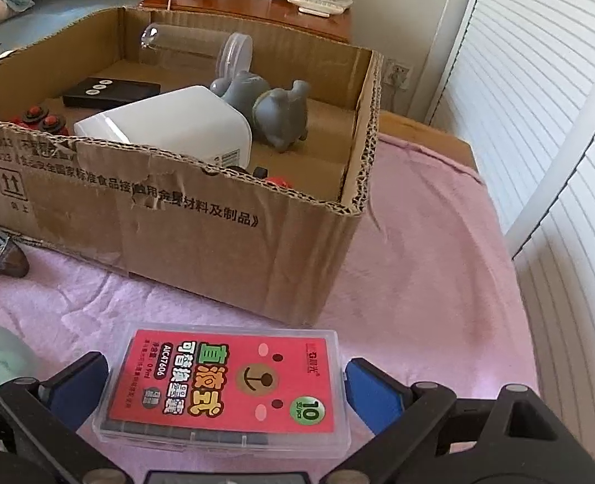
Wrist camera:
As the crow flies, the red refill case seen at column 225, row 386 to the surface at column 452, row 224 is 22.8 centimeters.
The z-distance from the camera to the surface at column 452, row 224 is 29.4 centimeters.
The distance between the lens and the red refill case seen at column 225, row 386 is 12.4 centimeters.
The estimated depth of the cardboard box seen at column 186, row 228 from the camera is 16.5 centimeters.
